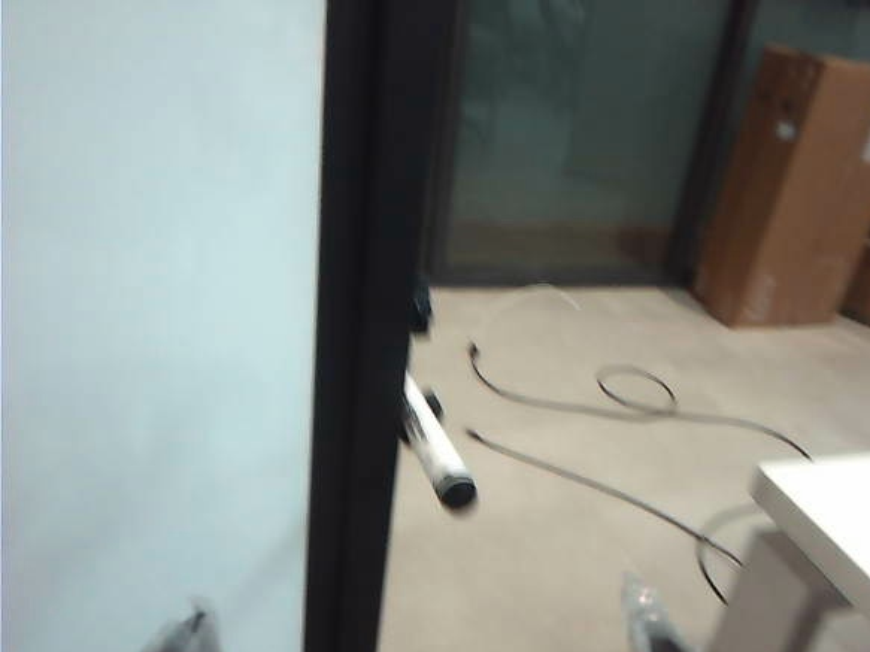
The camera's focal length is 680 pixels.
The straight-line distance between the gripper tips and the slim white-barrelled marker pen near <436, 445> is 179 mm.
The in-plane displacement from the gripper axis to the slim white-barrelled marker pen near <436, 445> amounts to 14 mm left and 93 mm down.
